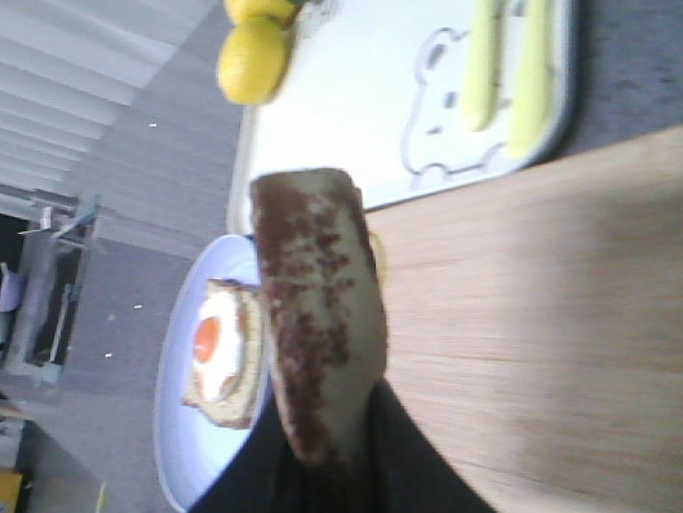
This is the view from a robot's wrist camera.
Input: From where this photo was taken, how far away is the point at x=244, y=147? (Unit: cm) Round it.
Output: 61 centimeters
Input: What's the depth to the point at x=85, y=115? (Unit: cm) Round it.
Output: 129 centimeters
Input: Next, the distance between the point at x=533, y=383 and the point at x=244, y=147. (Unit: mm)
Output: 423 millimeters
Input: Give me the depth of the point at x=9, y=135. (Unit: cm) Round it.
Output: 146 centimeters
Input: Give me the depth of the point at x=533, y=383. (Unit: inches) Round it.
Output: 10 inches
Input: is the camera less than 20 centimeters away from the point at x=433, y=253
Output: no
